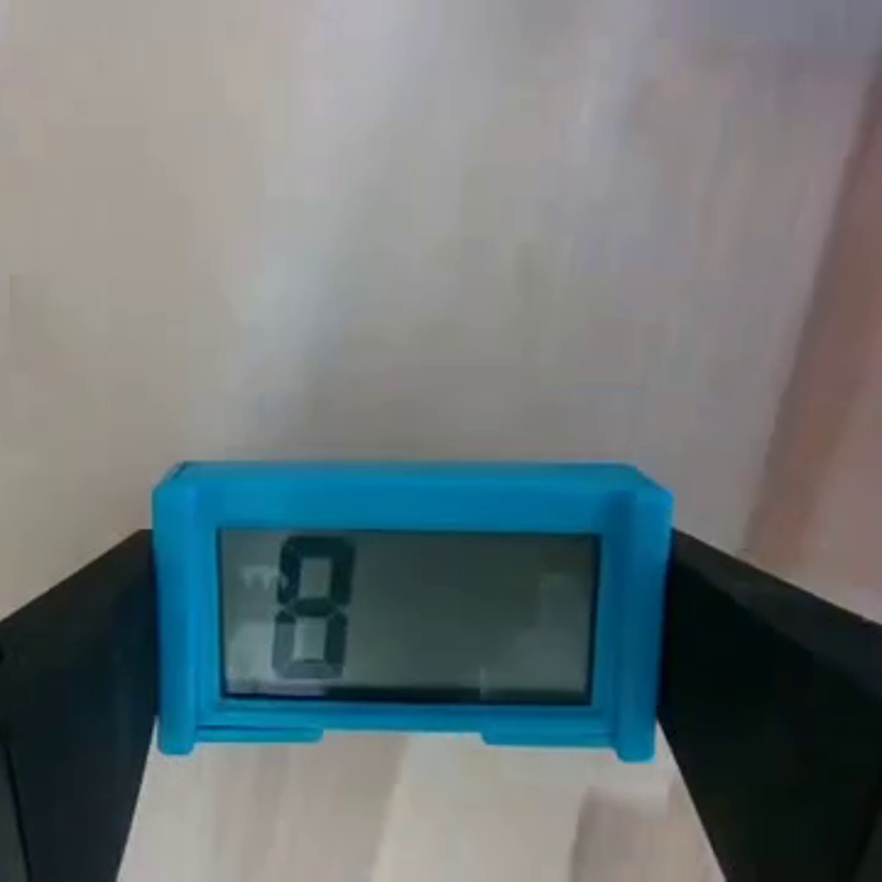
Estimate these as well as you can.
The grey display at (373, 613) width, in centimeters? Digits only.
2.3
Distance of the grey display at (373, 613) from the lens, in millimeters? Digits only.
105
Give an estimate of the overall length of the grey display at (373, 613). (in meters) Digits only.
0.048
